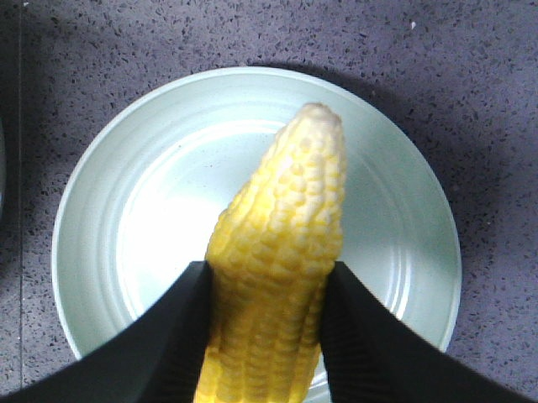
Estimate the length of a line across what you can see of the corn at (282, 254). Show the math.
True span ≈ 3.6 cm
Opposite edges: (207, 249), (335, 259)
Span in pixels = √((335 - 207)² + (259 - 249)²) = 128 px
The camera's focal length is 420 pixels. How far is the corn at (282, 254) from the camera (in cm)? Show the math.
Depth = focal length · true span / span in pixels = 420 · 3.6 / 128 = 11.8 cm
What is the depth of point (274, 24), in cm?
21.6
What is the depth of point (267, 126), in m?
0.209
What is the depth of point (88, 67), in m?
0.228
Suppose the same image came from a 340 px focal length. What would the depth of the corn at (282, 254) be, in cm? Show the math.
Depth = focal length · true span / span in pixels = 340 · 3.6 / 128 = 9.6 cm
